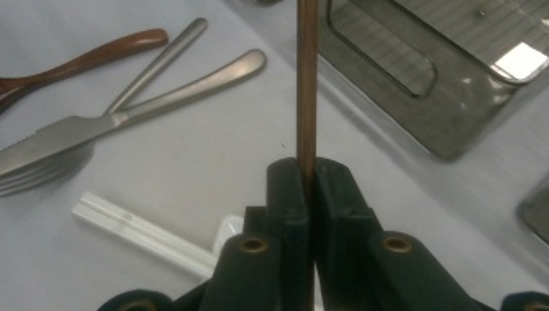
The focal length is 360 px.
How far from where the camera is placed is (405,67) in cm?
25.8

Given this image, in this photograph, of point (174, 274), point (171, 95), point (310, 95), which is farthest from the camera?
point (171, 95)

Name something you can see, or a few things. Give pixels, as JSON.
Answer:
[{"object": "thin brown wooden chopstick", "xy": [305, 64]}]

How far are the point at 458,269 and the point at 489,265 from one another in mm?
17

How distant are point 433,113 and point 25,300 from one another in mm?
247

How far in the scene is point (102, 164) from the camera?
0.23 m

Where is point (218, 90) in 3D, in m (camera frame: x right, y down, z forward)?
(-0.040, -0.046, 0.255)

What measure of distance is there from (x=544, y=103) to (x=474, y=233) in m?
0.12

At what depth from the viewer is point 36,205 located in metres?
0.21

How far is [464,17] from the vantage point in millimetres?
283

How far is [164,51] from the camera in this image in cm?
27.4

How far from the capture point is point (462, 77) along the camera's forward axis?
6.77 inches

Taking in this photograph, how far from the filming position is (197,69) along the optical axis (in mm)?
266

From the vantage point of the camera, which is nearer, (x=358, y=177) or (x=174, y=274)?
(x=174, y=274)

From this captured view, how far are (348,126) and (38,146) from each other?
20.4 cm

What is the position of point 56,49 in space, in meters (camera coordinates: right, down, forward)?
(-0.171, -0.083, 0.279)

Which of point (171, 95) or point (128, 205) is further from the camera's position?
point (171, 95)

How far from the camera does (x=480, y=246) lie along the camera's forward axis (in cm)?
19.7
